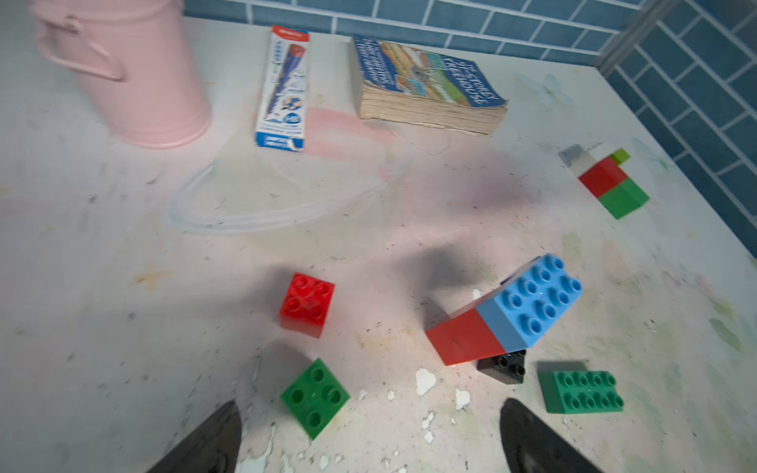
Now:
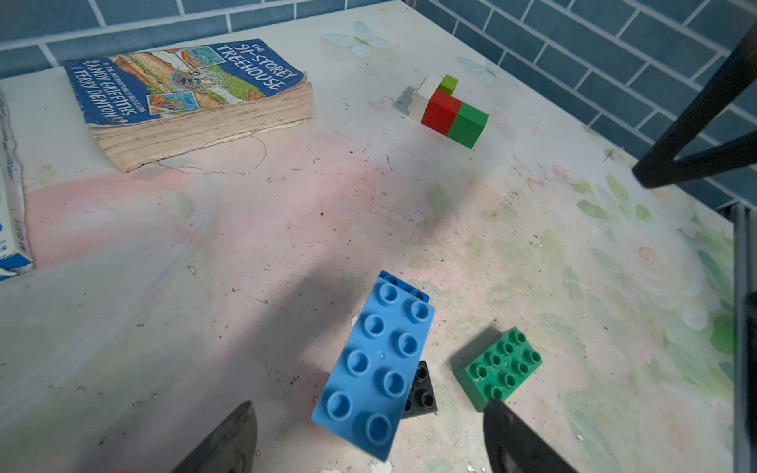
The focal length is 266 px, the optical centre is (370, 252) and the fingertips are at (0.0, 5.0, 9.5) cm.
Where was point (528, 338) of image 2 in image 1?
[616, 387]
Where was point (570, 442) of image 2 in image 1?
out of view
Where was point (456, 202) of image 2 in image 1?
[586, 255]
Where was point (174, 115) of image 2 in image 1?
[411, 94]
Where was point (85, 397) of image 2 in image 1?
[309, 238]
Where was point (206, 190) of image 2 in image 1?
[404, 153]
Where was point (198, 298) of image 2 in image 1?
[380, 218]
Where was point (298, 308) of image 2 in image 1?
[439, 260]
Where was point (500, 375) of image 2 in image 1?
[581, 395]
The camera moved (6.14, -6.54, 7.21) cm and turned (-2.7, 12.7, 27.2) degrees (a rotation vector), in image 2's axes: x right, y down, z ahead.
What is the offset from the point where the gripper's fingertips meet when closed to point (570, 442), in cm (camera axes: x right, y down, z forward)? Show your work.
In image 1: out of view, so can't triangulate
Estimated depth ≈ 20.5 cm
Right of the camera ≈ 15.6 cm
Down from the camera ≈ 13.7 cm
Offset = (right, down, depth) - fingertips = (15.6, 13.7, 20.5) - (0.0, 5.0, 9.5) = (15.6, 8.7, 11.0) cm
If I closed now, would that point be between the fingertips? no
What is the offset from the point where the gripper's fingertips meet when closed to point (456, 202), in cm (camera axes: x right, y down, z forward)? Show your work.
In image 1: (586, 255)
Lens distortion: small, but non-square pixels can throw off triangulation
Estimated depth ≈ 30.3 cm
Right of the camera ≈ 9.9 cm
Down from the camera ≈ -5.4 cm
Offset = (right, down, depth) - fingertips = (9.9, -5.4, 30.3) - (0.0, 5.0, 9.5) = (9.9, -10.4, 20.8) cm
If I closed now, would that point be between the fingertips? no
